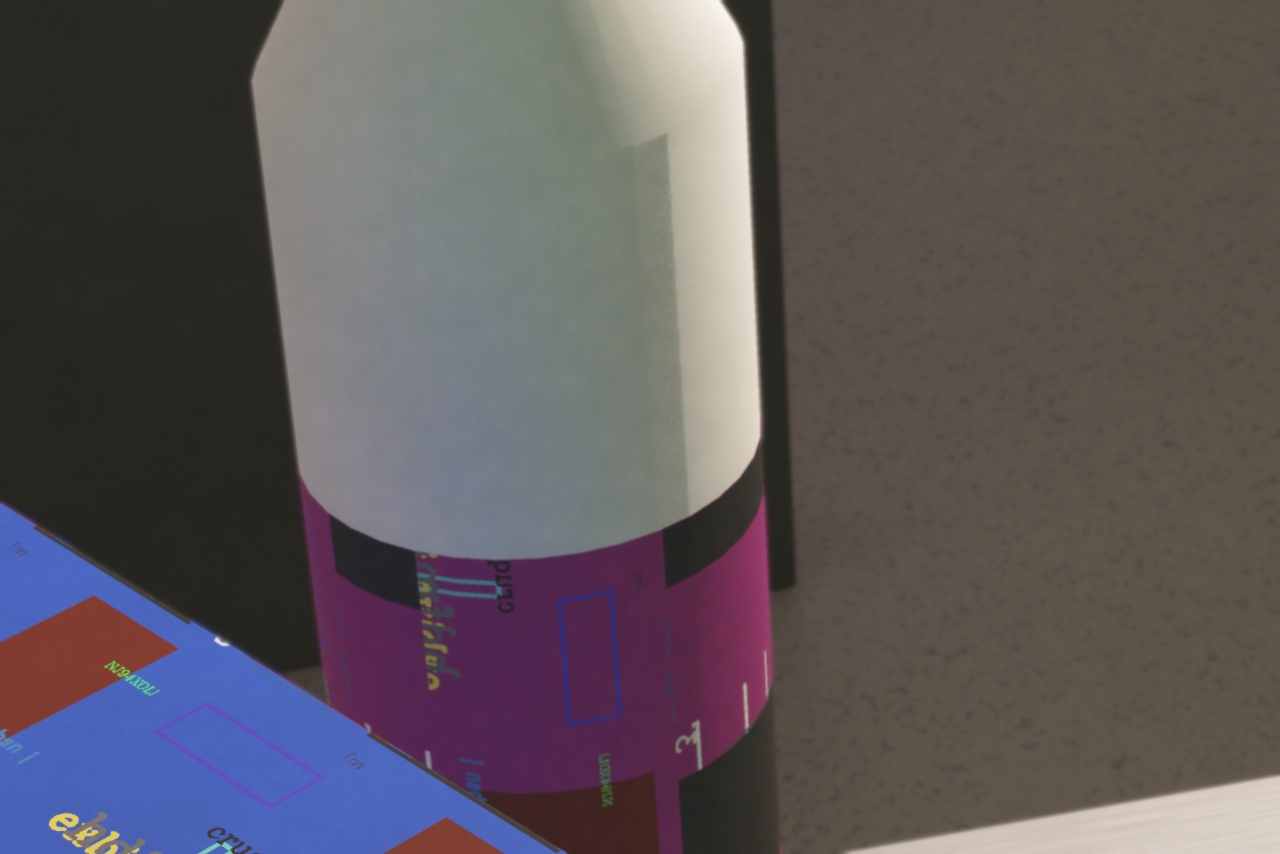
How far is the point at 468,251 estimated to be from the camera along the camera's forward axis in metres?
0.625

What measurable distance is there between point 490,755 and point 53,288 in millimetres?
1265

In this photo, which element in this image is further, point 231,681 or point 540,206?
point 540,206

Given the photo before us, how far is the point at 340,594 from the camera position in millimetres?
682

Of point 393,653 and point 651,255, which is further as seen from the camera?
point 393,653

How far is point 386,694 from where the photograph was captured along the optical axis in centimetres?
68.4

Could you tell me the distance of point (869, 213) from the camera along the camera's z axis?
8.191 ft

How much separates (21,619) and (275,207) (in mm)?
135

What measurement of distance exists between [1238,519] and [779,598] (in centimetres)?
27.7

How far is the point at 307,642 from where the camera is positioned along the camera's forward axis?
2.046 m

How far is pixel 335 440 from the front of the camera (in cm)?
66.1

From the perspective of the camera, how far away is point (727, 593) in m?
0.682

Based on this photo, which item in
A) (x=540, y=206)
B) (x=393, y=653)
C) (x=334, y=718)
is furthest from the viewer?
(x=393, y=653)

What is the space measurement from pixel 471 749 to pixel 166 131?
1.233 m

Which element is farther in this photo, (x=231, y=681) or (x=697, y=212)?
(x=697, y=212)

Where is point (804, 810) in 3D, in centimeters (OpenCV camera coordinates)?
(8.6, 20.1, 191.7)

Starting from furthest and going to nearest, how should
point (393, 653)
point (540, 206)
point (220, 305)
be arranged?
point (220, 305)
point (393, 653)
point (540, 206)

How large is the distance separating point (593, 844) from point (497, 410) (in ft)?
0.316

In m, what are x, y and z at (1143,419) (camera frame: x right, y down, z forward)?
(0.308, -0.005, 2.240)

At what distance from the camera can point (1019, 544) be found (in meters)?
2.127

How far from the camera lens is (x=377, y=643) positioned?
2.226 feet

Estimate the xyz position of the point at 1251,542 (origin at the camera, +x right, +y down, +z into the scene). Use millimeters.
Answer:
(353, 67, 2114)

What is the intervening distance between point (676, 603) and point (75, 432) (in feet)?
4.315
